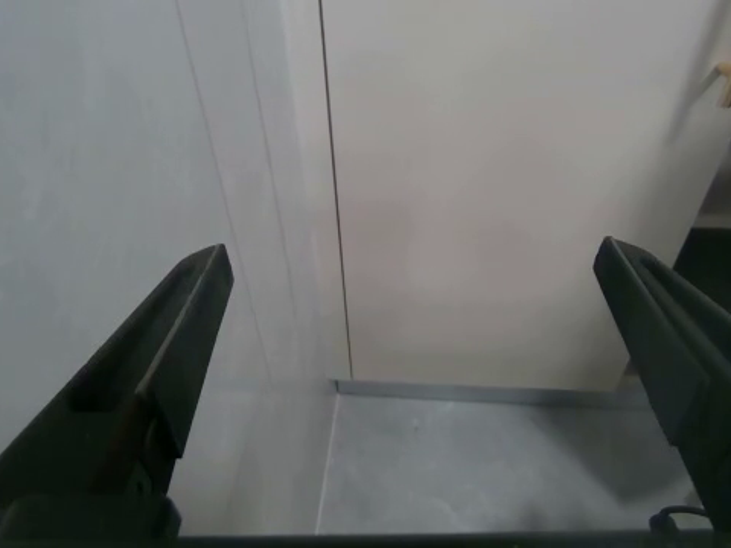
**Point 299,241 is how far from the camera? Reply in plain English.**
The camera is 50.8 centimeters from point 299,241.

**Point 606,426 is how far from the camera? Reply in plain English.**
The camera is 81.2 centimeters from point 606,426.

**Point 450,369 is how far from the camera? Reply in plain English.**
The camera is 73.5 centimeters from point 450,369.

